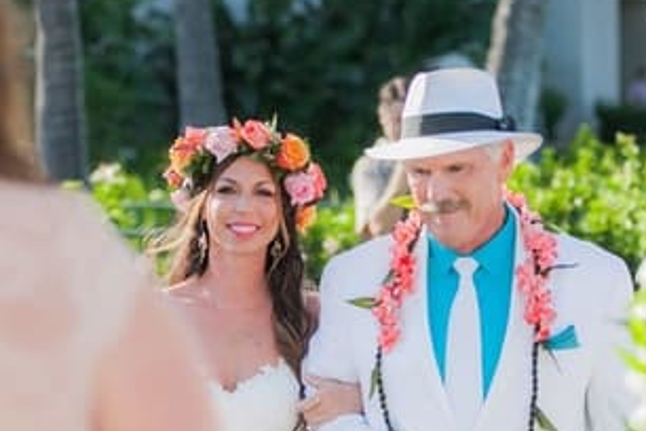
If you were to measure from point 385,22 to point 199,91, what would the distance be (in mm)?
12652

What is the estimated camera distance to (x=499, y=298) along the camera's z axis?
6.27 m

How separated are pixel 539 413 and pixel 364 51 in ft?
95.7

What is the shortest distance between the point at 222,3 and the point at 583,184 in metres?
21.5

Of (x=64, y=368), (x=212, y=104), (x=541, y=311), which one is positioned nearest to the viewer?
(x=64, y=368)

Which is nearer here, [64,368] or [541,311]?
[64,368]

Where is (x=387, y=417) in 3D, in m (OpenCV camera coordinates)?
(0.18, 0.56, 6.26)

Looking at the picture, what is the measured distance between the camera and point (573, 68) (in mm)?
41415

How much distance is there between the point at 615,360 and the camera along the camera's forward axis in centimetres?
617

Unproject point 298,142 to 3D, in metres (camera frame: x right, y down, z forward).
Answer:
(-0.08, -0.22, 7.00)

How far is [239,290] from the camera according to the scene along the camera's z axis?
22.9 ft

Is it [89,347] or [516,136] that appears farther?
[516,136]

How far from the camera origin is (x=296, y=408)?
674 cm

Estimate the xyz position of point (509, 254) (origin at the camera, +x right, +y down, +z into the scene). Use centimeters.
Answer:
(52, 11, 635)

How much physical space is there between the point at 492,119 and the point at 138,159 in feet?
77.1

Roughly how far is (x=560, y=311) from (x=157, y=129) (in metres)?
27.3

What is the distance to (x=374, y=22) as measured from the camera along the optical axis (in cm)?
3557

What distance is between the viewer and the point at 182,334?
2789 millimetres

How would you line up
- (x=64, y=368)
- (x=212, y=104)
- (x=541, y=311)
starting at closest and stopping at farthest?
1. (x=64, y=368)
2. (x=541, y=311)
3. (x=212, y=104)

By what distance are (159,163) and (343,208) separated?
11.2m

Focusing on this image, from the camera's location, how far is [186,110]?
76.2ft

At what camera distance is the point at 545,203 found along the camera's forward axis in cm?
1345

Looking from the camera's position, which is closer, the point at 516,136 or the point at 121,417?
the point at 121,417
